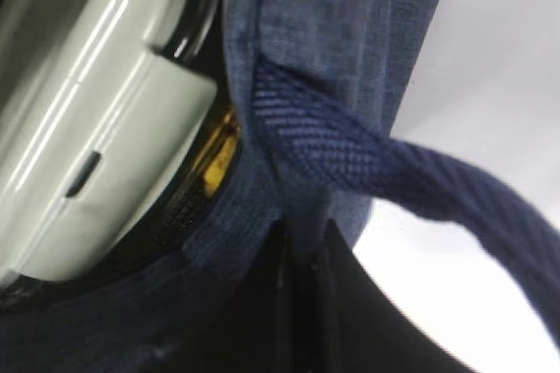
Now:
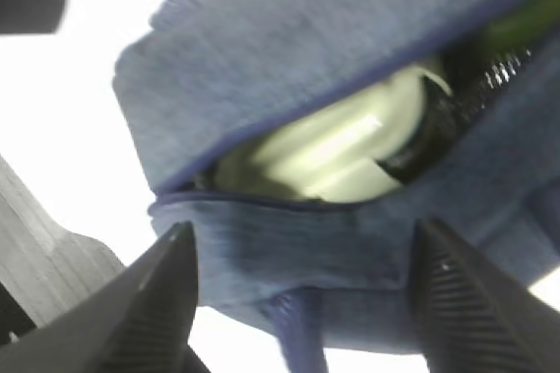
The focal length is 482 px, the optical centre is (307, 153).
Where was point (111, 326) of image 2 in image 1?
on the gripper
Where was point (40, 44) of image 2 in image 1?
out of view
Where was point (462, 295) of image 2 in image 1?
on the gripper
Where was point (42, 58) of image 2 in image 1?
out of view
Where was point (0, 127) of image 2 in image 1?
out of view
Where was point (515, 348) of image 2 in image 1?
on the gripper
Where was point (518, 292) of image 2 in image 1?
on the gripper
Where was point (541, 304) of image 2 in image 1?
on the gripper
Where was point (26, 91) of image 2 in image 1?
out of view
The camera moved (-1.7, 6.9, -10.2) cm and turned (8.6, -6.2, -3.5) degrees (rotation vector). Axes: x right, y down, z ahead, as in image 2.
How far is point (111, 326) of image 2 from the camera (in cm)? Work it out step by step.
Same point in image 1: it moves with the camera, so can't triangulate
Depth: about 7.5 cm
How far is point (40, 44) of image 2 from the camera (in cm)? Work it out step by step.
Same point in image 1: out of view, so can't triangulate
Depth: about 46.9 cm
